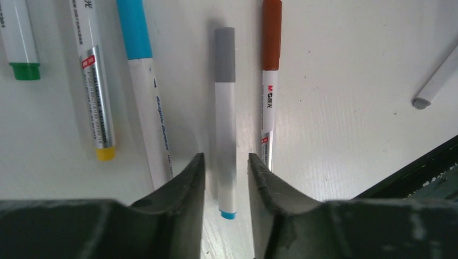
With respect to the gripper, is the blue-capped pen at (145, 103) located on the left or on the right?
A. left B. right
A
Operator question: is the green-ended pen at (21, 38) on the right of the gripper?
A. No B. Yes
A
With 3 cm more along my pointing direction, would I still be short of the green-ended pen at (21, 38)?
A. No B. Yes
A
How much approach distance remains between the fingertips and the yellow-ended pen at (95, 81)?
1.0 cm
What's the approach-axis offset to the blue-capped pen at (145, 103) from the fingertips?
1.1 cm
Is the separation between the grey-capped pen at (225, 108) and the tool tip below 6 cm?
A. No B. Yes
B
